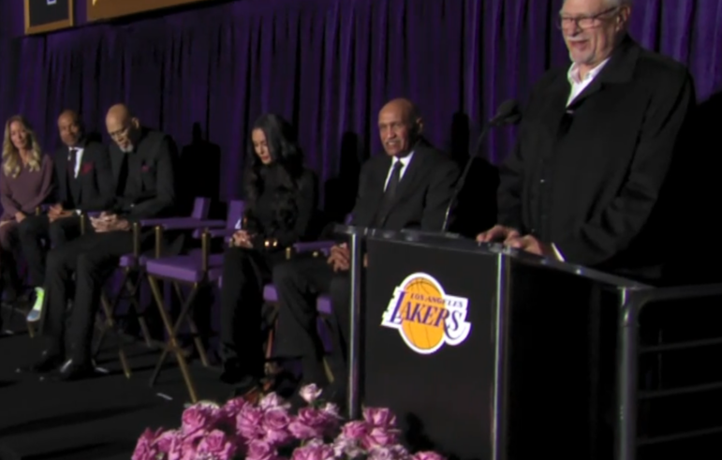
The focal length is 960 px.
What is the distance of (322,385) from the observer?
150 inches

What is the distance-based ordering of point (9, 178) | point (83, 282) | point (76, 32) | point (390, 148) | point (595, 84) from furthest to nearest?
1. point (76, 32)
2. point (9, 178)
3. point (83, 282)
4. point (390, 148)
5. point (595, 84)

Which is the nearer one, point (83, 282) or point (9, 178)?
point (83, 282)

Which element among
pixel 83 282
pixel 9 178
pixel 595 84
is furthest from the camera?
pixel 9 178

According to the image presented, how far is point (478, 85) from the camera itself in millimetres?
4079

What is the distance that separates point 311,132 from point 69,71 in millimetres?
2925

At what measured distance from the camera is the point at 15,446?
3.45 metres

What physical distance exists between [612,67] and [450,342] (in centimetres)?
88

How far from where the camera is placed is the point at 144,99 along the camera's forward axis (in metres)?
6.25

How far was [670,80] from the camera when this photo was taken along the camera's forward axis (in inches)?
93.7

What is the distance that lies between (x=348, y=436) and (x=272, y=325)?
2.50 metres

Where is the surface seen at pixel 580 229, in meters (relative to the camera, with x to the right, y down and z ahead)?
(0.54, 0.00, 2.41)

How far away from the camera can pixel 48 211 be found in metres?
5.40

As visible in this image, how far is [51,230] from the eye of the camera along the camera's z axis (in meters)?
5.12

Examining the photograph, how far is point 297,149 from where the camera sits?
14.2ft

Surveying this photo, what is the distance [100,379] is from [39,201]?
5.17ft

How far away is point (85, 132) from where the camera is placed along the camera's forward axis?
639cm

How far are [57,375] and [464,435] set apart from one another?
10.0 feet

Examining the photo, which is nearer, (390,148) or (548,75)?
(548,75)

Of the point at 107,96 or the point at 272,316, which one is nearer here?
the point at 272,316

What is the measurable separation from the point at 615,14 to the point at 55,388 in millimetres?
3107

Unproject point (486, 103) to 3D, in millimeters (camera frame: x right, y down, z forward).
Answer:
(524, -529, 4044)

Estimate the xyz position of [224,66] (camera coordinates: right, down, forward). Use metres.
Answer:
(-0.79, -0.95, 5.56)
